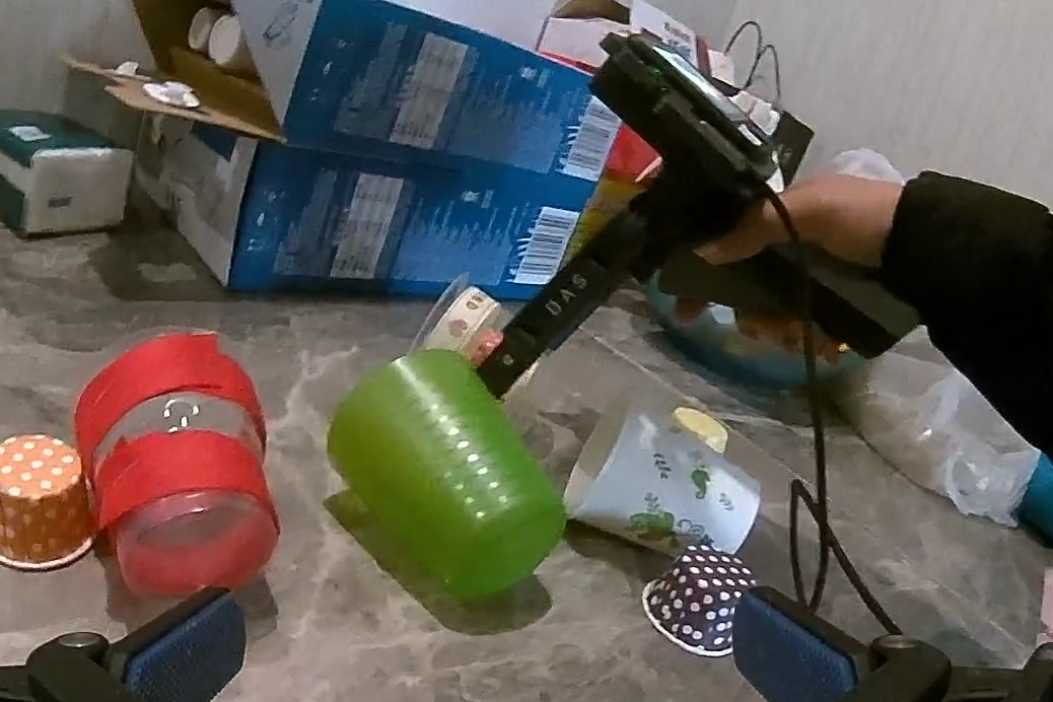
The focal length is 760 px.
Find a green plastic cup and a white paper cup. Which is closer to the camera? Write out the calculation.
Green plastic cup: at (422, 439), depth ≈ 27.6 cm
White paper cup: at (647, 481), depth ≈ 33.3 cm
Compare the depths: 27.6 < 33.3
Closer: green plastic cup
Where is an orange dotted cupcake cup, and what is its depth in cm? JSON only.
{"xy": [32, 517], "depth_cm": 21.4}
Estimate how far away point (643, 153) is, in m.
0.689
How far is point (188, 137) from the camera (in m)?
0.480
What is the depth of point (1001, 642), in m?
0.395
